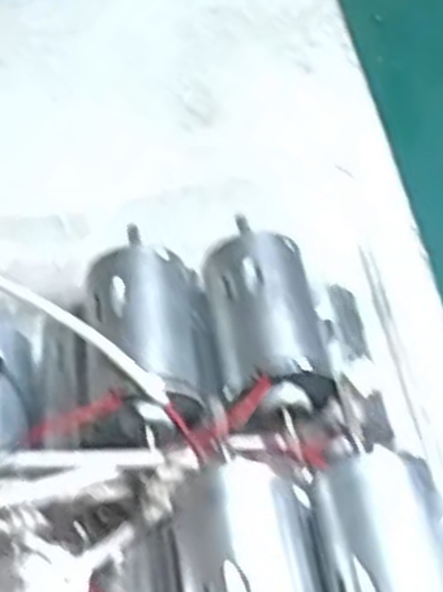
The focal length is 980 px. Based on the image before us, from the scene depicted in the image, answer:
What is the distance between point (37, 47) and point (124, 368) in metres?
0.287

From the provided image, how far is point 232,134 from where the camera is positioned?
1.758 ft

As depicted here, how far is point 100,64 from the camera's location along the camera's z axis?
0.564 m

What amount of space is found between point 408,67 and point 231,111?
0.105 metres

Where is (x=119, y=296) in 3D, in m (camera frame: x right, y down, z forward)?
(-0.039, 0.000, 0.377)

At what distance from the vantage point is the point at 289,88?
543 mm

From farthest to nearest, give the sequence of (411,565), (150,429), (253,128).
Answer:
(253,128) → (150,429) → (411,565)

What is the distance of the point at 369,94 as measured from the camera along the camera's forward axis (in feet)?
1.776

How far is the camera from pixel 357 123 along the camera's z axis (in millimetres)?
531

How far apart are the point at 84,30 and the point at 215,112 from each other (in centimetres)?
10.1

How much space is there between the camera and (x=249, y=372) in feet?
1.187

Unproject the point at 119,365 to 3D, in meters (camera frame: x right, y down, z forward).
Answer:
(-0.037, 0.025, 0.355)

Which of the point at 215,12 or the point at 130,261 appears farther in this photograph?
the point at 215,12

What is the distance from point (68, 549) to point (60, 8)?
1.136 ft

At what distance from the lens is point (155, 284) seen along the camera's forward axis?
0.385 metres

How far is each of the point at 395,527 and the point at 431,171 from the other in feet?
0.808

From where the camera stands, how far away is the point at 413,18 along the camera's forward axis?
576mm

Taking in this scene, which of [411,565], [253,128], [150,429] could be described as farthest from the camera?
[253,128]

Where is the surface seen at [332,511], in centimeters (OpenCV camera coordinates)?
(3.7, 7.1, 33.5)

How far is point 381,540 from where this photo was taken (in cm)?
32.5

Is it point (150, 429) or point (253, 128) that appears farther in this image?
point (253, 128)

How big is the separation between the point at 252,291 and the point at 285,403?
44 mm
